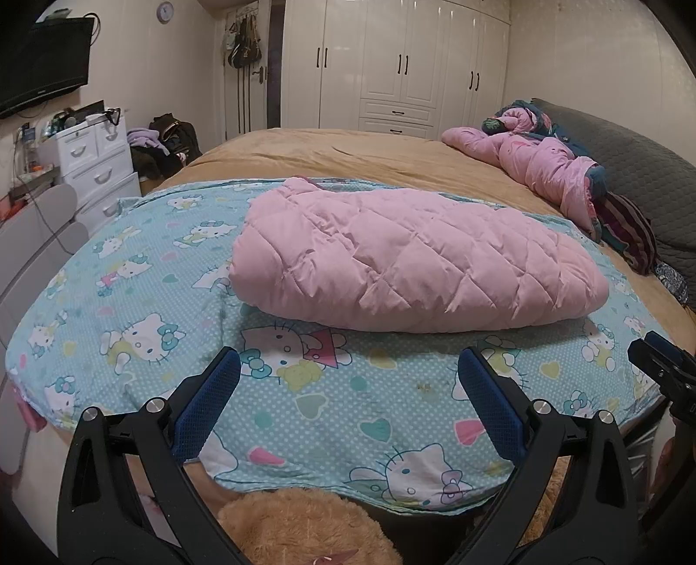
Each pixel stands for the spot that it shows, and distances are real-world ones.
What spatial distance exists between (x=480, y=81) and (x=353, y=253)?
3.086 m

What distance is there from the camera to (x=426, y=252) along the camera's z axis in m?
0.290

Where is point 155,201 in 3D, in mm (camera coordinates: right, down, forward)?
(-518, -203, 563)

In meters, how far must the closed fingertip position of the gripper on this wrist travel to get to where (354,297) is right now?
0.135

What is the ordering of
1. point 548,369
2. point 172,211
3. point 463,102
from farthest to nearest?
point 463,102
point 172,211
point 548,369

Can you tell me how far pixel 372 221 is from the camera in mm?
315

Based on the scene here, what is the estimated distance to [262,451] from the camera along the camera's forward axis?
180 millimetres

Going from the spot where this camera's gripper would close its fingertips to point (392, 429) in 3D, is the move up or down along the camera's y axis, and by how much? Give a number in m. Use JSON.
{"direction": "down", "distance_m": 0.108}

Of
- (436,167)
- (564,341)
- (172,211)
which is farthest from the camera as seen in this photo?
(436,167)

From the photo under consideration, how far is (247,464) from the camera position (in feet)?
0.570

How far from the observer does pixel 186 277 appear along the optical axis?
0.352 meters

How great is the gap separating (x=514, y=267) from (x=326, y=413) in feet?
0.922

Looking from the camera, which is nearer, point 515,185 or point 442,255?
point 442,255

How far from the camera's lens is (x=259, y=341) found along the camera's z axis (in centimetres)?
28.2

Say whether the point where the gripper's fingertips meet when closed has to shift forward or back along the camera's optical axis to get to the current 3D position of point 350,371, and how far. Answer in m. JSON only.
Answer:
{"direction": "forward", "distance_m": 0.135}

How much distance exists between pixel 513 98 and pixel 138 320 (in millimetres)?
3330

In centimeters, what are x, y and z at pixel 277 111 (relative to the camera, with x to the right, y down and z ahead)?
(-73.0, -172.3, 233.5)

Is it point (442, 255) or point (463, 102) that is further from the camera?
point (463, 102)

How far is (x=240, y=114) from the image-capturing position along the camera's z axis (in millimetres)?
2610

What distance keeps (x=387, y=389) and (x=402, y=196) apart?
293 mm

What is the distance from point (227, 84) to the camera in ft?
7.859

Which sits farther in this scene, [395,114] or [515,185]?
[395,114]

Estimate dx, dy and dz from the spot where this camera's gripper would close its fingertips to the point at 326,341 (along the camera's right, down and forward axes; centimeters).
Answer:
(-2.3, 3.8, 16.3)

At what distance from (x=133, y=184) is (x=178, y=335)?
5.010 feet

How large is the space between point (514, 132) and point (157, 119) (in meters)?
2.677

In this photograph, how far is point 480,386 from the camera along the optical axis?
0.091 meters

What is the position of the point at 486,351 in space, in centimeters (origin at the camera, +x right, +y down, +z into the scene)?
(17.4, 9.4, 29.5)
